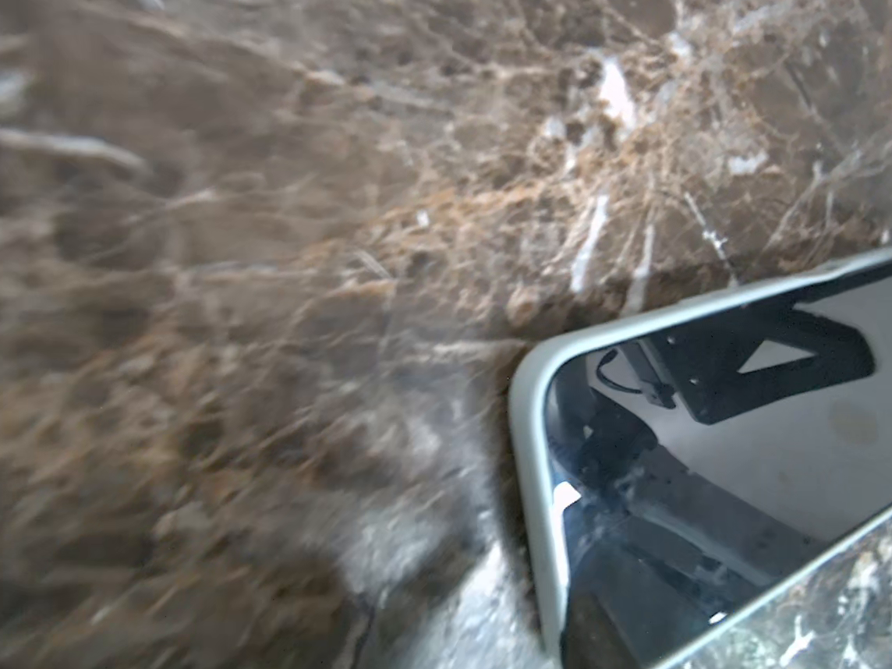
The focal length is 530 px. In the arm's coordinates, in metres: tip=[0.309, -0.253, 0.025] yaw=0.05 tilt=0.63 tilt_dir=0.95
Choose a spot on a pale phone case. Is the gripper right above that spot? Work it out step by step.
Pale phone case: pixel (526, 445)
Where the gripper would land: (436, 596)
Gap right in the image ≈ 0.015 m
Gap up in the image ≈ 0.028 m
Image right, in the arm's axes = (cos(yaw), sin(yaw)) = (cos(0.05), sin(0.05)) = (0.999, 0.050)
Image up, in the arm's axes = (-sin(yaw), cos(yaw)) = (-0.050, 0.999)
Move = gap right × image right + gap up × image up = 0.015 × (0.999, 0.050) + 0.028 × (-0.050, 0.999) = (0.014, 0.029) m
Target = tip + move = (0.309, -0.253) + (0.014, 0.029) = (0.323, -0.224) m
Distance to move = √(0.014² + 0.029²) = 0.032 m
Lined up (within 0.02 m)? 0.032 ≥ 0.02, so no
